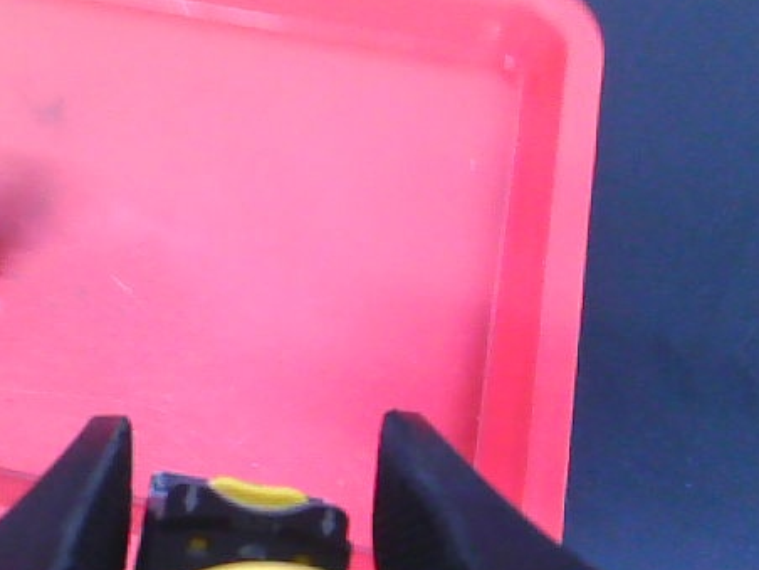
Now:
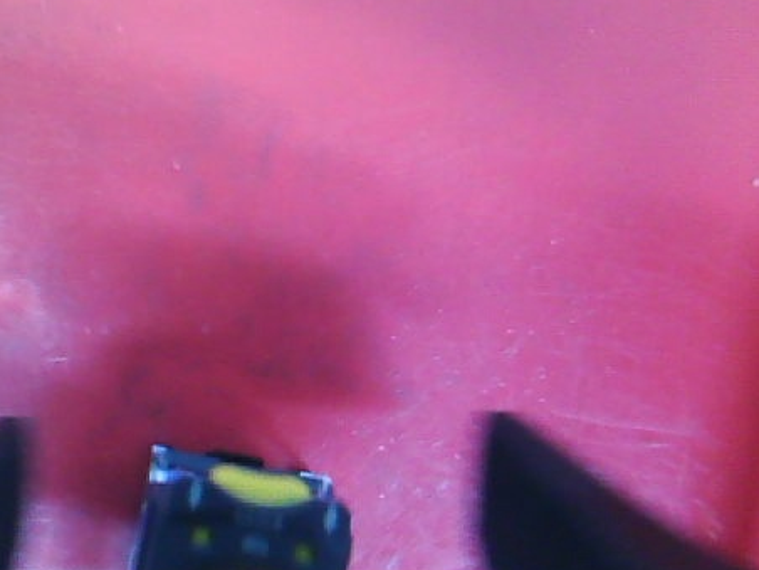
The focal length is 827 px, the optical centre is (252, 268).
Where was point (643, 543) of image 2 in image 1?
on the gripper
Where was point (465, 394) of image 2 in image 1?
[339, 264]
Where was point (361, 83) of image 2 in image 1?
[281, 139]
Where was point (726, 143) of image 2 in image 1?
[453, 151]
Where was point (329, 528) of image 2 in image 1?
moved
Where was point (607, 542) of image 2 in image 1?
on the gripper
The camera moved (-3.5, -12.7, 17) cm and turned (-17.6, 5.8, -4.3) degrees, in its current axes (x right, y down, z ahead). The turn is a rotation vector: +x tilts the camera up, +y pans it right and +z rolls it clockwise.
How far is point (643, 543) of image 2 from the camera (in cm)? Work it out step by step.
In image 1: it moves with the camera, so can't triangulate
Estimated depth: about 9.0 cm
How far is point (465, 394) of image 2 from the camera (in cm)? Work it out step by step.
In image 1: (339, 264)
Lens distortion: small
Corrected for the turn = (339, 264) rotated by (17.6, -5.8, 4.3) degrees = (267, 6)
Shift in y = 6 - 394 = -388 px
Pixels from centre = 6 - 268 = -262 px
Depth = (focal length * move down - pixels from centre * move ahead) / shift = (827 * (-12.7) - (-262) * 17) / (-388) = (-10502.9 - (-4454)) / (-388) = -6048.9 / (-388) = 15.6 cm
